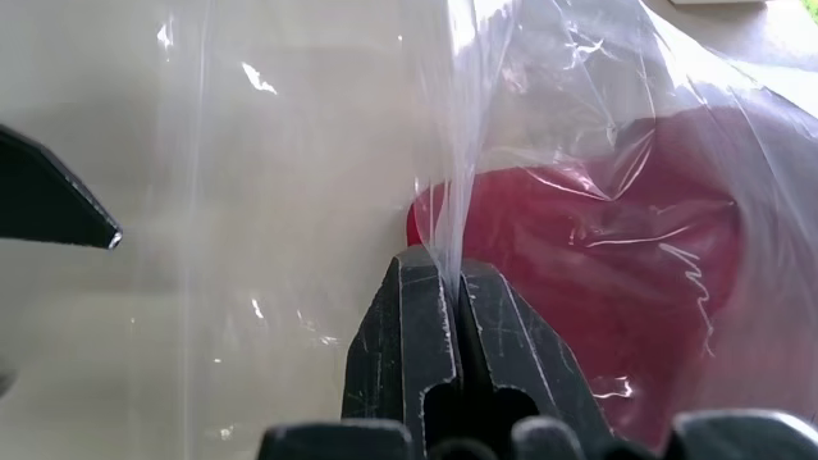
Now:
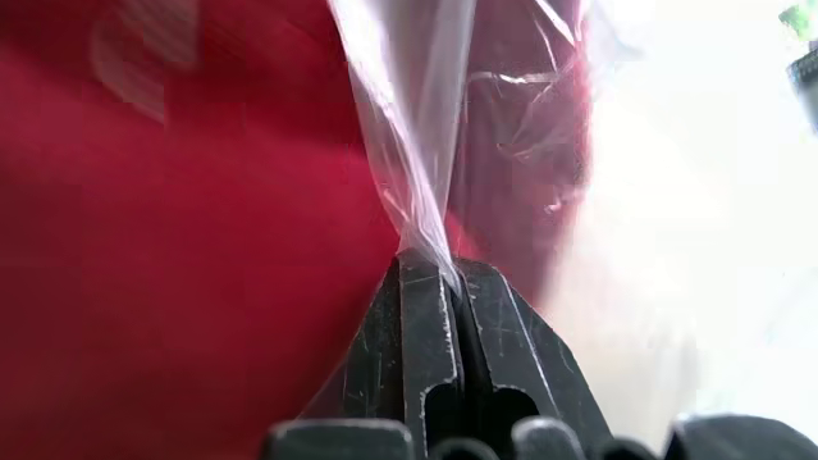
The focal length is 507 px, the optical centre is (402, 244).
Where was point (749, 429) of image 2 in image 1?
on the gripper
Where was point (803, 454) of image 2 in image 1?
on the gripper
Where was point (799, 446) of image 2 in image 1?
on the gripper
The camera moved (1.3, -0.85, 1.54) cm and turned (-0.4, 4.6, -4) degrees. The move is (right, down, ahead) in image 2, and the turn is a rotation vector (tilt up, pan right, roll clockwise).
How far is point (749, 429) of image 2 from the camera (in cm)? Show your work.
Match in image 1: it moves with the camera, so can't triangulate
Depth by eye ≈ 5.2 cm
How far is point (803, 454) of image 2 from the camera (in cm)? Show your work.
Match in image 1: it moves with the camera, so can't triangulate
Depth by eye ≈ 4.8 cm
